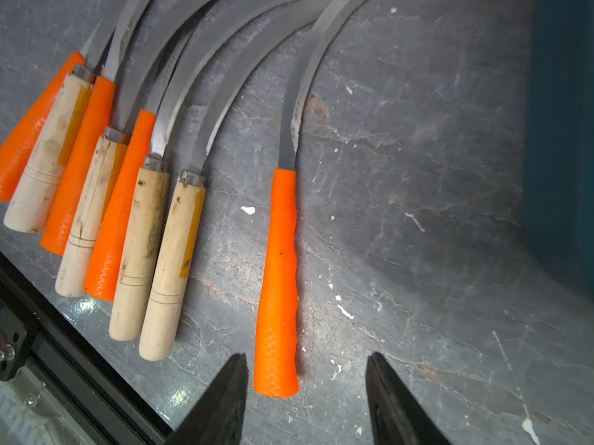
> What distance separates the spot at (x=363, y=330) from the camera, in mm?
Its depth is about 173 mm.
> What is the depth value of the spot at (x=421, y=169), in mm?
I'd say 157 mm.
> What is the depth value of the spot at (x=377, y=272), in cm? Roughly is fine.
Close to 17 cm.
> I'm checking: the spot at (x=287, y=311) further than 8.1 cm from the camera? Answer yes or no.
yes
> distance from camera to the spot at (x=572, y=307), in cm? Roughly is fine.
About 14 cm from the camera.
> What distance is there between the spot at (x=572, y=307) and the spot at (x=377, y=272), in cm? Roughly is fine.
I get 11 cm.
